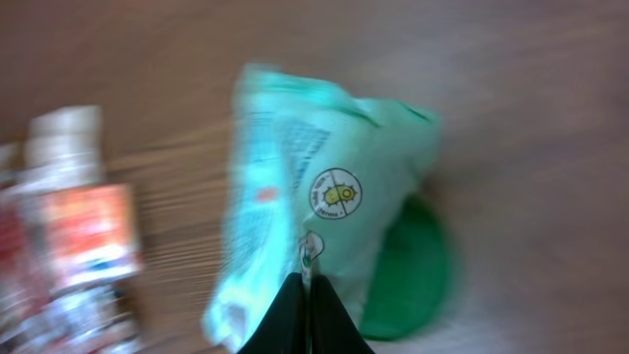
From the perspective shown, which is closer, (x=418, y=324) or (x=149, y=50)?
(x=418, y=324)

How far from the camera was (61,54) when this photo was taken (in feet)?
0.921

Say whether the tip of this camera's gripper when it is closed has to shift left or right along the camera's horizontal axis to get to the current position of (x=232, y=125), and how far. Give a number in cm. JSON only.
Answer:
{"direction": "left", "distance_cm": 5.9}

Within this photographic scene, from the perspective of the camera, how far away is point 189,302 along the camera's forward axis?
10.37 inches

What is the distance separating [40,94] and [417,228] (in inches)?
13.67

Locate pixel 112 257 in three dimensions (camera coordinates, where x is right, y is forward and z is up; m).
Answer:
(-0.159, 0.253, -0.065)

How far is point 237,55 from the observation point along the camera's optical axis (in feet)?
0.761

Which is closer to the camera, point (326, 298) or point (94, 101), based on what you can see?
point (326, 298)

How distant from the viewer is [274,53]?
0.734 ft

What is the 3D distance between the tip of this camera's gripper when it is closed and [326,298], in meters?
0.020

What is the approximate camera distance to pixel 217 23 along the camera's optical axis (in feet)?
0.768

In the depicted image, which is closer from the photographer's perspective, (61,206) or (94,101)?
(61,206)

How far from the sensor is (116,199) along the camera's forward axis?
25.4 cm

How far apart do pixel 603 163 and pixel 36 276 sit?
0.413 m

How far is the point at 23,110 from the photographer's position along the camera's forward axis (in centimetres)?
30.0

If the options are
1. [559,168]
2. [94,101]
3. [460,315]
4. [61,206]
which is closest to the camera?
[559,168]

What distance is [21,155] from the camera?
0.980ft

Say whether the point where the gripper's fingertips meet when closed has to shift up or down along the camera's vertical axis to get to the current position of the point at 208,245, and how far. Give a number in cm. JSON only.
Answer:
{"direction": "down", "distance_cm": 2.1}

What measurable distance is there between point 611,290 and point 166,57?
0.332 meters

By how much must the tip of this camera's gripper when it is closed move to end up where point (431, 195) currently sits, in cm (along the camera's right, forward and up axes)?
(7.6, 10.7, 2.2)

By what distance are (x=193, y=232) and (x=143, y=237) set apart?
0.166 feet

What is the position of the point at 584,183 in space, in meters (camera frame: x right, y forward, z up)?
(0.154, 0.178, -0.004)

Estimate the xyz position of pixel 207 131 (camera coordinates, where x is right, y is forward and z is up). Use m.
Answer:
(-0.080, 0.244, 0.034)

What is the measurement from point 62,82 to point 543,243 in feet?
1.291

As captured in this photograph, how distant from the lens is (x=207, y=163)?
0.247m

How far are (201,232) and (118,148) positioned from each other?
105 mm

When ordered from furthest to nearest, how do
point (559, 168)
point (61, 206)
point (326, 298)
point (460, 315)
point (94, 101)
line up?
point (94, 101) → point (61, 206) → point (460, 315) → point (559, 168) → point (326, 298)
